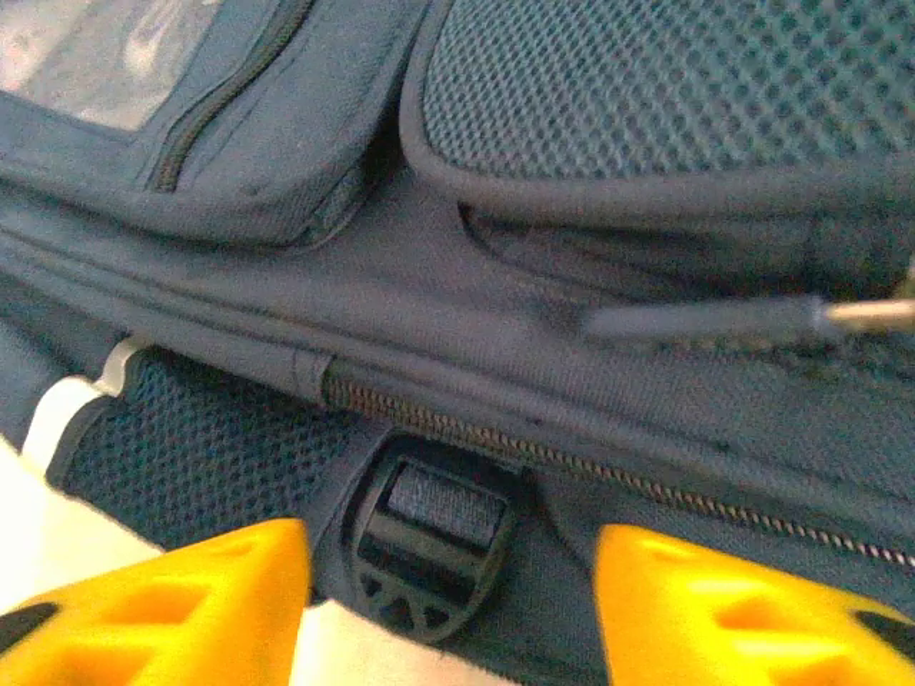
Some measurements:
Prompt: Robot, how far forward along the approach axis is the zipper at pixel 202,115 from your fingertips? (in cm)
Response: 6.3 cm.

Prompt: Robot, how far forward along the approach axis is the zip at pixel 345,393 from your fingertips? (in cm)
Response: 2.3 cm.

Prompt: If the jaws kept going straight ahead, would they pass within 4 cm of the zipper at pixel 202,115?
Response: No.

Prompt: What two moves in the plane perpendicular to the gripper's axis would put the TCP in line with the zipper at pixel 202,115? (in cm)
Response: Left by 5.5 cm, up by 6.4 cm.

